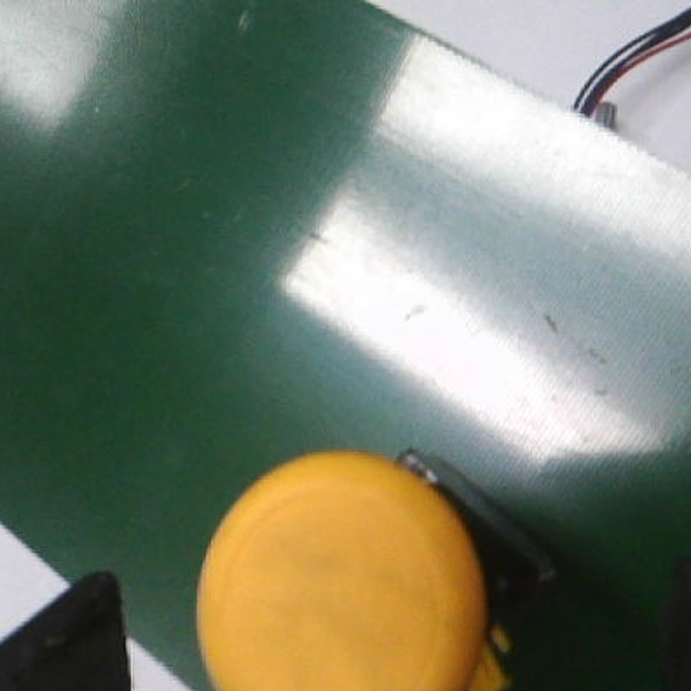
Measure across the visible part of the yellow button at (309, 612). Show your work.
Actual size ≈ 4.0 cm
Opposite edges: (198, 612), (485, 612)
Size in the image = 485 - 198 = 287 px
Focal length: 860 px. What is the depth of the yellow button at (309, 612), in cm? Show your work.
Distance = focal length · actual size / size in the image = 860 · 4.0 / 287 = 12.0 cm
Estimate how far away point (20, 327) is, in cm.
21.6
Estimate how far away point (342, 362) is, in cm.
19.1
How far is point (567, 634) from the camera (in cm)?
17.2
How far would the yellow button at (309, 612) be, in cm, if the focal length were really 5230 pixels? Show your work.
Distance = focal length · actual size / size in the image = 5230 · 4.0 / 287 = 72.9 cm
